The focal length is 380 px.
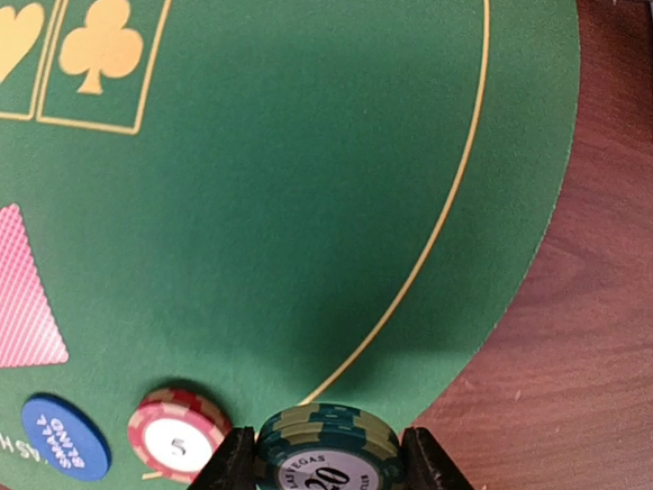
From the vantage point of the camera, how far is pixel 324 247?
11.3cm

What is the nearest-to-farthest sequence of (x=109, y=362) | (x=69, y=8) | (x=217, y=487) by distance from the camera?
(x=217, y=487) → (x=69, y=8) → (x=109, y=362)

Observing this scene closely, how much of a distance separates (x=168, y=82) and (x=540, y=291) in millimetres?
140

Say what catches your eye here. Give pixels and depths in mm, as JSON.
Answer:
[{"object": "green striped poker chip", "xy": [328, 456], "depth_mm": 78}, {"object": "round green felt mat", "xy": [295, 203], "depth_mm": 110}, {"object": "red striped chip", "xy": [179, 434], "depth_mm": 117}]

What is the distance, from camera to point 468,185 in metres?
0.11

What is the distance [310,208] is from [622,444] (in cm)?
20.5

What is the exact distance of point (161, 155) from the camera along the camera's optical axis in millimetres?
105

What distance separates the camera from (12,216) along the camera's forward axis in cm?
10.7

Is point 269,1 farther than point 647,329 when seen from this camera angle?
No

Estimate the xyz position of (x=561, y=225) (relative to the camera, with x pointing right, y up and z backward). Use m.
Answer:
(0.081, 0.007, -0.115)

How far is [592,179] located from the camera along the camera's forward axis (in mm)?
111

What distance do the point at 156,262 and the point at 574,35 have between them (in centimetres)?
16.0

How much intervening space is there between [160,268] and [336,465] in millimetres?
78

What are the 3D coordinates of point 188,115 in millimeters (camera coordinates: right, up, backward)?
(-40, 38, -103)

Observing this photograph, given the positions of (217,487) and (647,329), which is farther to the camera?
(647,329)

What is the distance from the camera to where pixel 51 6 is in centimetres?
9.1

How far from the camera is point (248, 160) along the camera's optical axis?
106 mm

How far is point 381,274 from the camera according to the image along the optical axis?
0.377 feet
